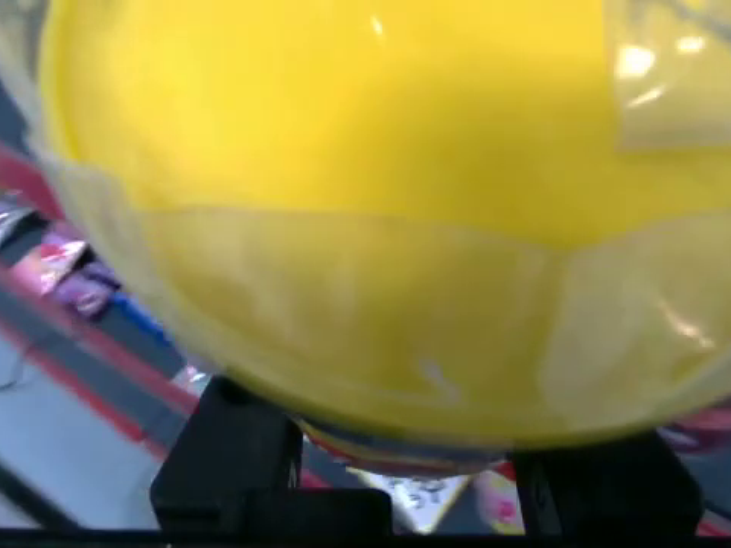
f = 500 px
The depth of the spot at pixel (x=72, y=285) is 87.3 centimeters.
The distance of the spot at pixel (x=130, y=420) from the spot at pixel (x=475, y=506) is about 86.4 centimeters.
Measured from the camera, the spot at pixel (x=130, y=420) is 115.6 centimeters away.
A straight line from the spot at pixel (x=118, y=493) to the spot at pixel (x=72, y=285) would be 54.2 centimeters long.
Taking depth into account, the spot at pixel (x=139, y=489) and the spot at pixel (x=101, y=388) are 26.0 centimeters apart.
